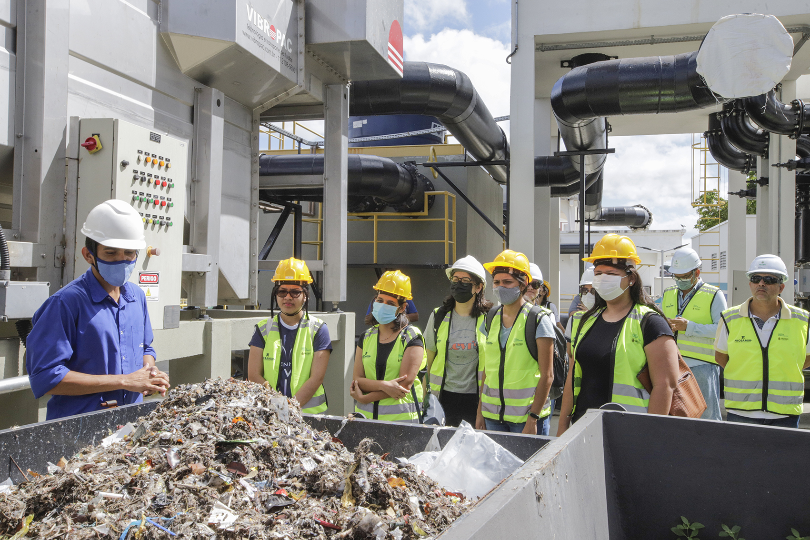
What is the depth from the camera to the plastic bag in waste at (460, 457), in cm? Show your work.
Opposite edges: (406, 461), (522, 462)
Real size across the view ~ 39.0 cm
Size in the image = sqrt((522 - 406)**2 + (462 - 461)**2) = 116 px
Focal length ~ 570 px
Distance from the camera = focal length * real size / size in the image = 570 * 39.0 / 116 = 191.6 cm
